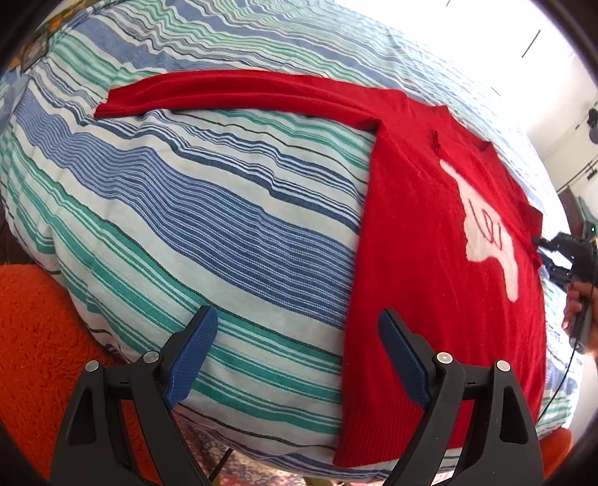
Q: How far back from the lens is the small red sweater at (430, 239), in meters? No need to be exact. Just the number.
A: 0.16
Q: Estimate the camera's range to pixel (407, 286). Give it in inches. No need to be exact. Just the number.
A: 6
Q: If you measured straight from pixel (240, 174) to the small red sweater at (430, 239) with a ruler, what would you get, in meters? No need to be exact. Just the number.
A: 0.16
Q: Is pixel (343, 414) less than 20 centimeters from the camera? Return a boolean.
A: True
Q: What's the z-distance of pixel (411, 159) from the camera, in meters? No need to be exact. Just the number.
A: 0.21
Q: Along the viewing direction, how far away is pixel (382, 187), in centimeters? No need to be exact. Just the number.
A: 18
